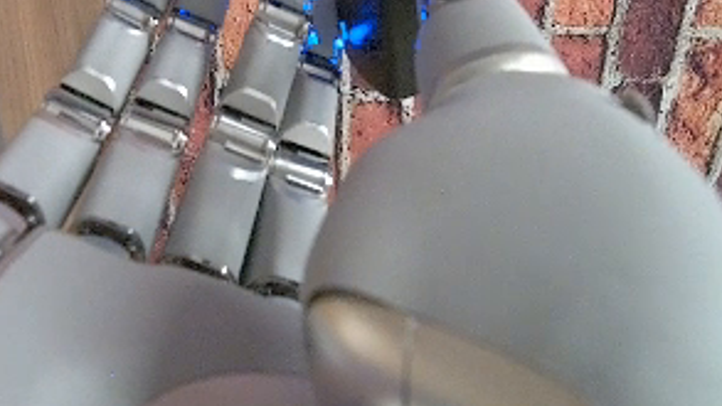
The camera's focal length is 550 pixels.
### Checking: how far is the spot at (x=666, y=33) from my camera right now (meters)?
Around 0.614 m.

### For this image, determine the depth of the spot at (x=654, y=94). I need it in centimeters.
Around 64.6 cm.

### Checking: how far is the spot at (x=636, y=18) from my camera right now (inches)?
Around 23.7 in.

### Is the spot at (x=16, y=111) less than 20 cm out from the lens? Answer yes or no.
No.

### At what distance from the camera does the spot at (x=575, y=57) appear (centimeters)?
Around 61.2 cm.

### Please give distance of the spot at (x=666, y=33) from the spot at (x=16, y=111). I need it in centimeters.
Around 61.1 cm.

